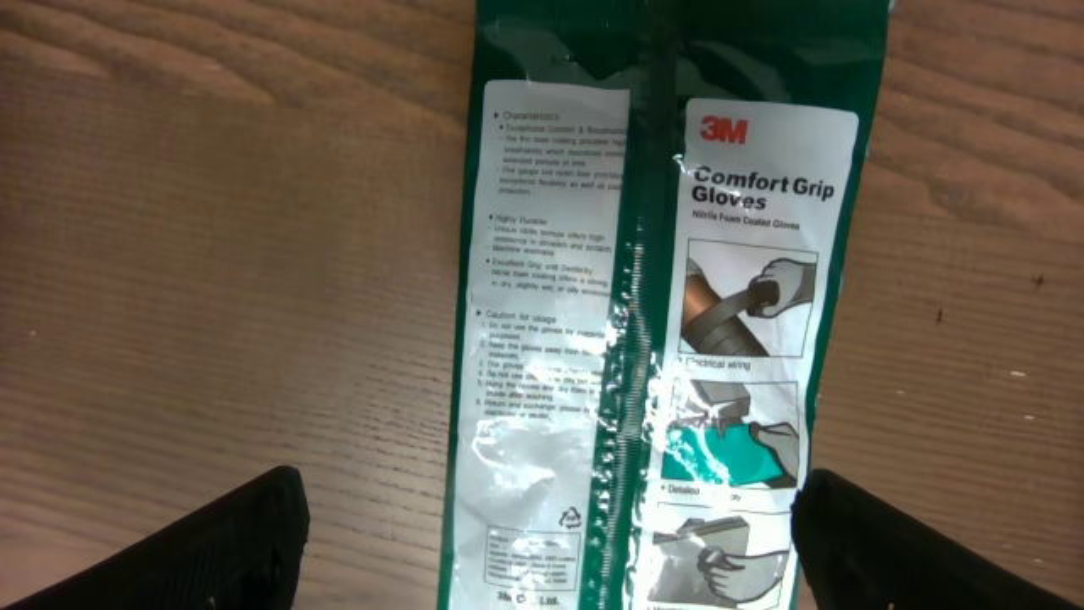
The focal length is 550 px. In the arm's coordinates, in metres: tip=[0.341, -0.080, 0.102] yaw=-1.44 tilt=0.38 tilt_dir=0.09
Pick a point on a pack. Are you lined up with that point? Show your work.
Pack: at (671, 112)
Where the gripper would land: (538, 378)
Offset right in the picture ~ 0.042 m
Offset up in the picture ~ 0.091 m
Picture right, in the arm's axes = (cos(yaw), sin(yaw)) = (cos(-1.44), sin(-1.44)) = (0.130, -0.991)
Picture up, in the arm's axes = (-sin(yaw), cos(yaw)) = (0.991, 0.130)
Move = offset right * picture right + offset up * picture up = 0.042 * (0.130, -0.991) + 0.091 * (0.991, 0.130) = (0.096, -0.030) m
Target = tip + move = (0.341, -0.080) + (0.096, -0.030) = (0.437, -0.110) m
Length of the move = sqrt(0.096**2 + (-0.030)**2) = 0.101 m
Lined up (within 0.02 m)? 0.101 >= 0.02, so no
